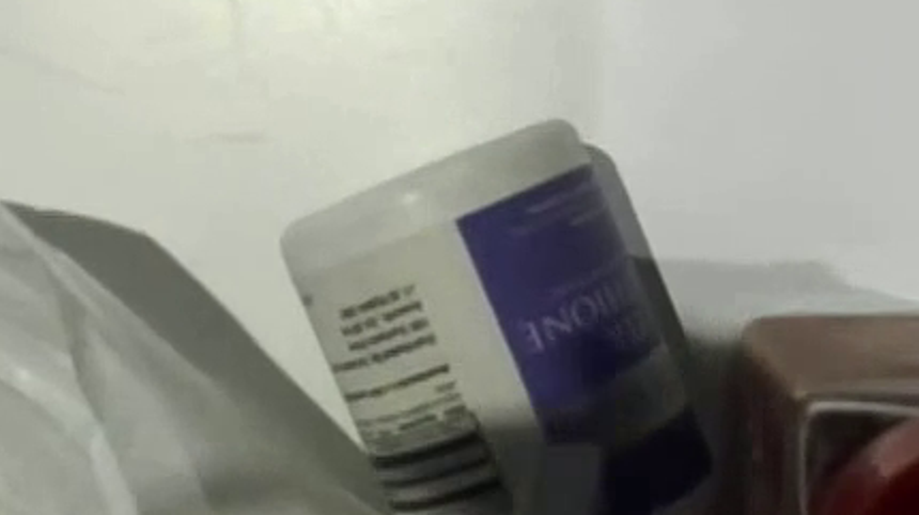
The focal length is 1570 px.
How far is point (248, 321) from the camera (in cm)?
25.4
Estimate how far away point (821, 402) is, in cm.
18.5
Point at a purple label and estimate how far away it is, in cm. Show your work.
Location: (546, 248)
Opposite edges: (523, 193), (604, 386)
Size in pixels = √((604 − 523)² + (386 − 193)²) = 209 px
Physical size ≈ 2.9 cm
Depth = focal length × physical size ÷ size in pixels = 1570 × 2.9 ÷ 209 = 21.8 cm
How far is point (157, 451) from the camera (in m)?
0.218
